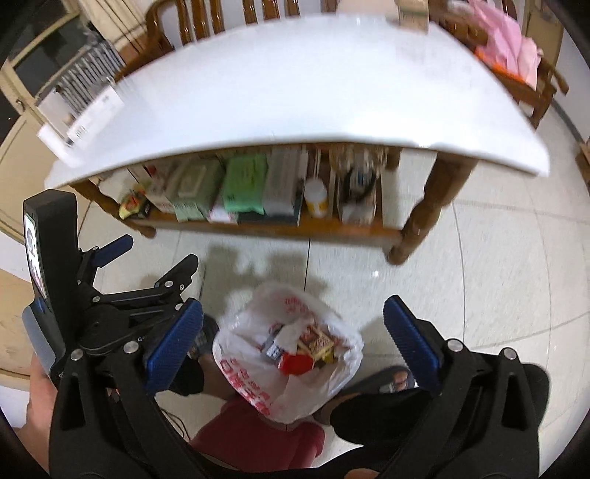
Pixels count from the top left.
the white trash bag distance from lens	19.5 inches
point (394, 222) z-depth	25.8 inches
